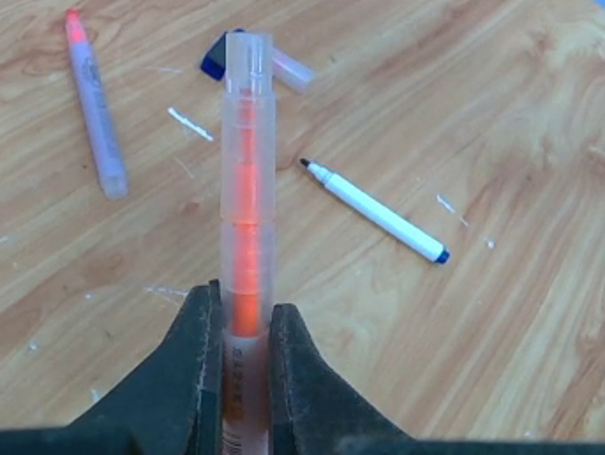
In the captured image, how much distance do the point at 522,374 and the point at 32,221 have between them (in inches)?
9.39

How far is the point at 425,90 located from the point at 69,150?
0.720 ft

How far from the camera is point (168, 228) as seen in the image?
298 mm

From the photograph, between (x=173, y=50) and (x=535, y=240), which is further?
(x=535, y=240)

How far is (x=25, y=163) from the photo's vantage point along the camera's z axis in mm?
284

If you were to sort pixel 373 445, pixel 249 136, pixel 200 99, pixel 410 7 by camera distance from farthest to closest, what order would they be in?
pixel 410 7
pixel 200 99
pixel 249 136
pixel 373 445

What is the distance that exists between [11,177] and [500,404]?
0.24 metres

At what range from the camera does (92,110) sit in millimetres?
301

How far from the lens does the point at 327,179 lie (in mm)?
342

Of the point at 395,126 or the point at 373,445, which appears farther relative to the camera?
the point at 395,126

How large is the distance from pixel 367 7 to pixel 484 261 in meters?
0.18

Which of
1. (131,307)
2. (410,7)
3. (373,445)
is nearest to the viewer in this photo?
(373,445)

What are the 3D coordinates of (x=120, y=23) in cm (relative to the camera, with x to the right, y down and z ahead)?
(-9.3, -10.4, 34.4)

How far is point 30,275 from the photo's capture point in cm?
26.2

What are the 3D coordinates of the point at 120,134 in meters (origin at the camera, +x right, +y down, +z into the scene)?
(-0.084, -0.042, 0.311)

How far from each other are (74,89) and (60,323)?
116mm

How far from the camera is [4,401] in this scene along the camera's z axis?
0.774ft

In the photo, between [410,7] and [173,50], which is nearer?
[173,50]

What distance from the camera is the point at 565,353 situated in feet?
1.18

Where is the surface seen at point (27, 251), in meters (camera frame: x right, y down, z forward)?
(-0.109, 0.009, 0.266)

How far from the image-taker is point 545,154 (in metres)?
0.44

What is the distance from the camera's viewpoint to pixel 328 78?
0.39 m

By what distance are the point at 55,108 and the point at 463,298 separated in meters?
0.22
